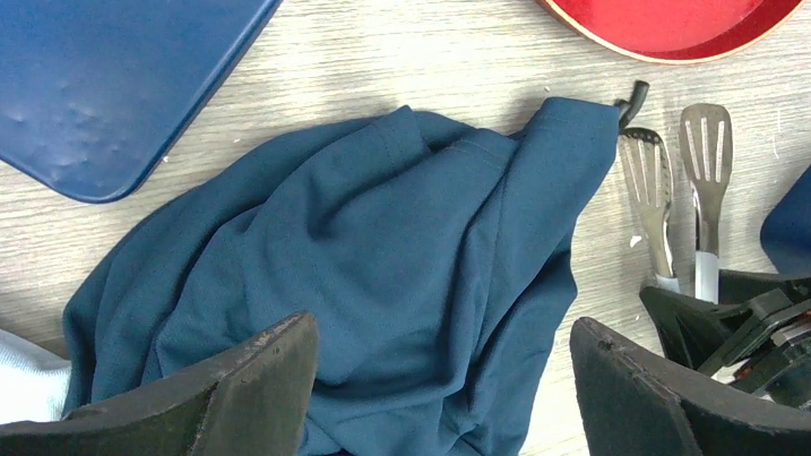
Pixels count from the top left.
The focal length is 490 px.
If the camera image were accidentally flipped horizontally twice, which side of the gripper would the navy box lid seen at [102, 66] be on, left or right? left
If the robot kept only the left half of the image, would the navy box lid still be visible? yes
